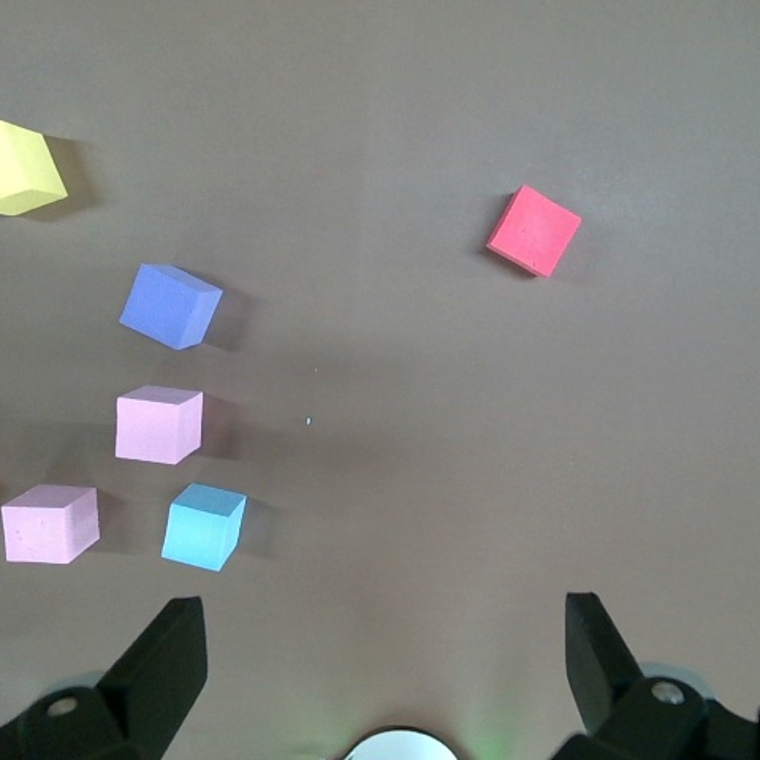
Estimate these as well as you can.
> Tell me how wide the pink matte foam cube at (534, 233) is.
62 millimeters
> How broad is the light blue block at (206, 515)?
69 millimeters
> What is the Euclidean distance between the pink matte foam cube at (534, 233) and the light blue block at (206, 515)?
410 millimeters
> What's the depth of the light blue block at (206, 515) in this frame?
598 millimeters
